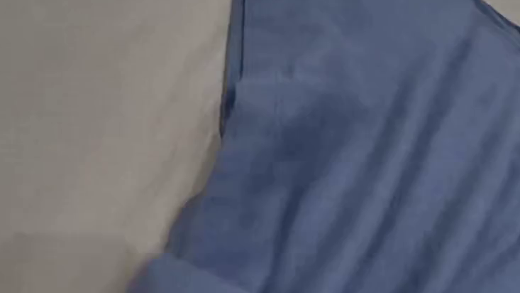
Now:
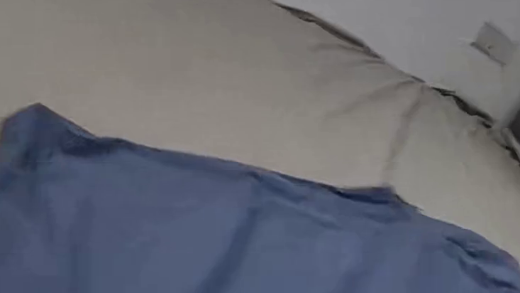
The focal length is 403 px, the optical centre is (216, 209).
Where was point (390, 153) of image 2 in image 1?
out of view
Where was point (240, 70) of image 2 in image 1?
out of view
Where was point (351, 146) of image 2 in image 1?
out of view
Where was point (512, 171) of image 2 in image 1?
out of view
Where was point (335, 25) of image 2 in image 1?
out of view
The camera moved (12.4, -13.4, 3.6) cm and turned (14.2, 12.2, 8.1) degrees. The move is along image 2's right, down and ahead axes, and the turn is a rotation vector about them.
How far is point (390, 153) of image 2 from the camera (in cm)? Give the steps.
Match in image 1: out of view, so can't triangulate
Depth ≈ 61.2 cm
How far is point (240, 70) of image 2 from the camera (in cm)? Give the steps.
Match in image 1: out of view, so can't triangulate
Depth ≈ 60.2 cm
